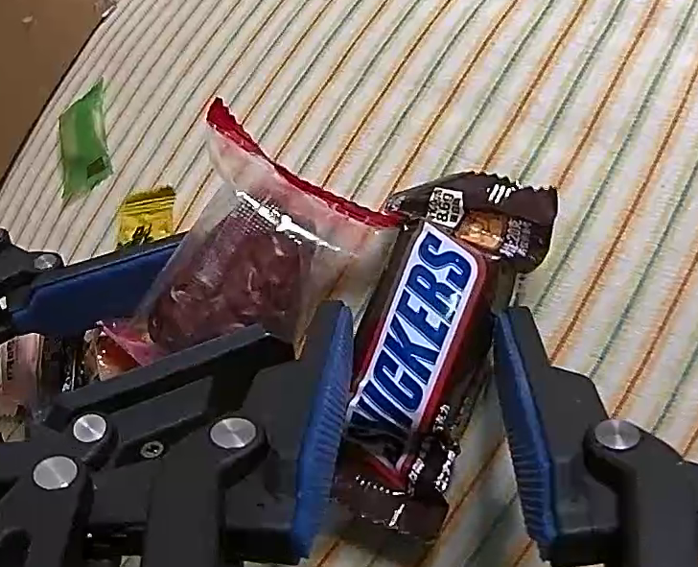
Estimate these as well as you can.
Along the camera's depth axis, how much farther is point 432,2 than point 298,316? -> 3.1 cm
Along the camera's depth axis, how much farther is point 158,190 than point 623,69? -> 4.3 cm
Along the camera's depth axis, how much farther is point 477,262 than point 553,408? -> 3.4 cm
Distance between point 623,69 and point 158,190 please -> 14.0 cm
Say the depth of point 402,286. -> 12.2 cm
